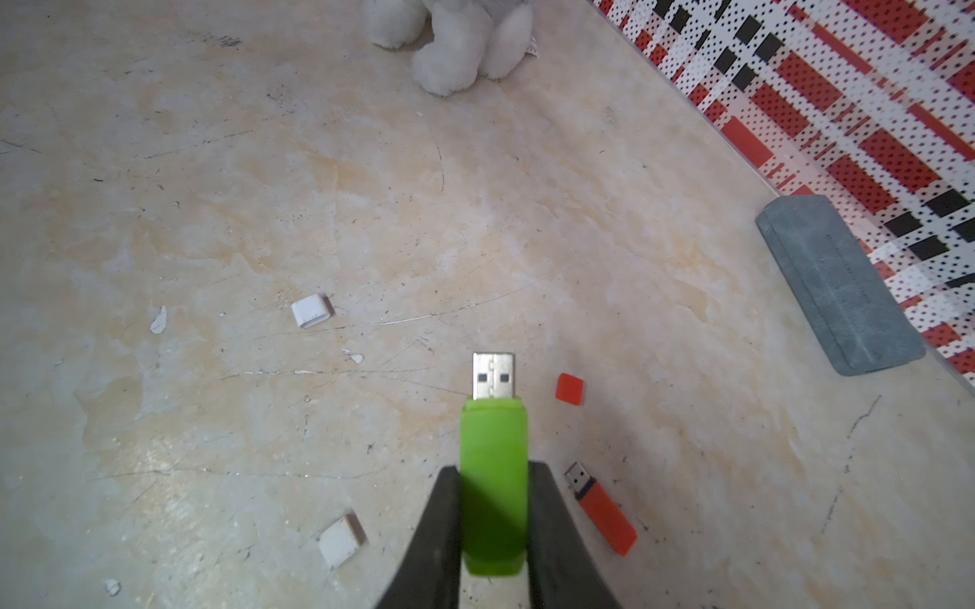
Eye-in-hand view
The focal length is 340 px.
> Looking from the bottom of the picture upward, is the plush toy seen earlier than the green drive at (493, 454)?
no
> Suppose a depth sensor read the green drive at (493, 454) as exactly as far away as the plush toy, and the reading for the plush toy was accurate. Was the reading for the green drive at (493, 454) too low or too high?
too high
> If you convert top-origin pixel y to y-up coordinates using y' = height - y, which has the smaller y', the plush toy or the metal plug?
the metal plug
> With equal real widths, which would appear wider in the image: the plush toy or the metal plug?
the metal plug
